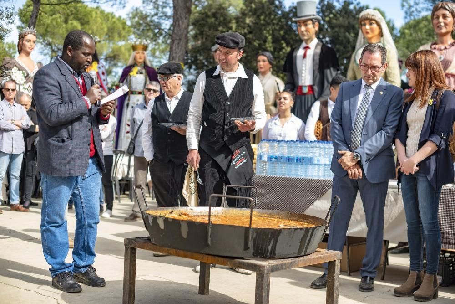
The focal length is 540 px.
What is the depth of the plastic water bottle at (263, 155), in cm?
605.9
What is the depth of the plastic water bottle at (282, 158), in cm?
581.6
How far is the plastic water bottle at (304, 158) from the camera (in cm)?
566.4
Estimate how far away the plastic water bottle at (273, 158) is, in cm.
589.5
